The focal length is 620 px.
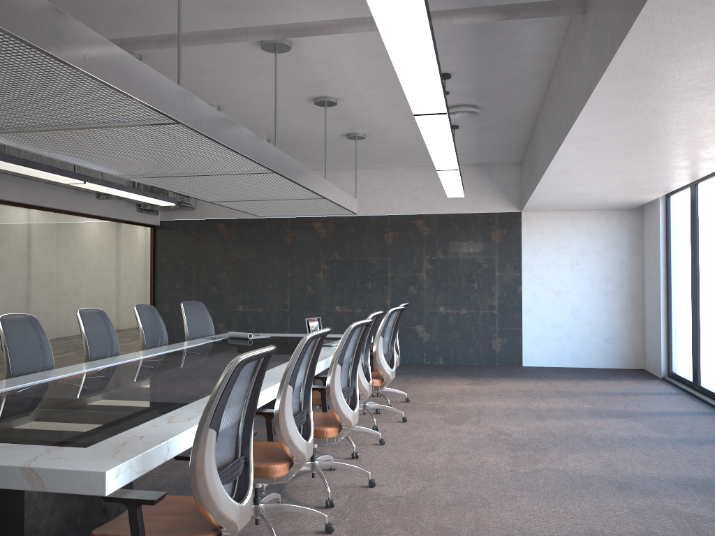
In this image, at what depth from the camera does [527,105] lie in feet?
22.5

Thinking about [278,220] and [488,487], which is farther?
[278,220]

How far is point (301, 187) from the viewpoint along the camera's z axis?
5926 mm

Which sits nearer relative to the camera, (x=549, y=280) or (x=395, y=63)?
(x=395, y=63)

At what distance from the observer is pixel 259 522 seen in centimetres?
365

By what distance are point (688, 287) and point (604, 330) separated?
2.14 m

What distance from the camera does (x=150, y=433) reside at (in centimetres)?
274

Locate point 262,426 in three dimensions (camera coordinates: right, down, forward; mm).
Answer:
(-927, 1545, 6021)

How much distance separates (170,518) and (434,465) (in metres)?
2.66

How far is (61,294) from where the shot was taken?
353 inches

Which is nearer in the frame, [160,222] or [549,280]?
[549,280]

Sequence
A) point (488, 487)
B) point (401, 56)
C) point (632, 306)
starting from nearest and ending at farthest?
point (401, 56)
point (488, 487)
point (632, 306)

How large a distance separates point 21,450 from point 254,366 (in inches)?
38.1

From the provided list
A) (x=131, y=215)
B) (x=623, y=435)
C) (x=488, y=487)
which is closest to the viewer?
(x=488, y=487)

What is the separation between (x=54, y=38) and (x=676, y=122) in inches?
157

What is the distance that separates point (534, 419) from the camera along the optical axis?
633 centimetres

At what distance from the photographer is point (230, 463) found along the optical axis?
2.45m

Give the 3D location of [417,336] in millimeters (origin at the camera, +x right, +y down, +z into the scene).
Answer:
(1014, 1156, 10513)

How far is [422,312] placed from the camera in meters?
10.5

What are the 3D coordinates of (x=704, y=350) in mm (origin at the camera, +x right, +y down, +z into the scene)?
(4152, 983, 7415)

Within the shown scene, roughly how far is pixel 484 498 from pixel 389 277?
22.1 feet

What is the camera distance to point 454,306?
34.1 feet

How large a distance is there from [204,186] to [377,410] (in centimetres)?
291
